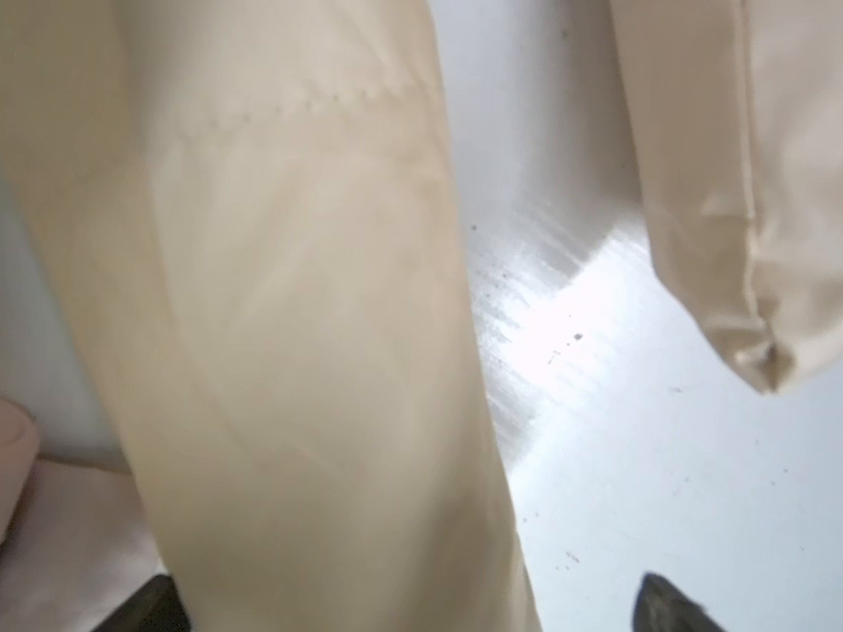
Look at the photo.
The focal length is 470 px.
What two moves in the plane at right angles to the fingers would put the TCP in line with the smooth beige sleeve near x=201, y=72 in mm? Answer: Translate 27mm left and 88mm up.
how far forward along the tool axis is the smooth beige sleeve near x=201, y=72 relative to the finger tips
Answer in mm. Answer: Approx. 7mm.
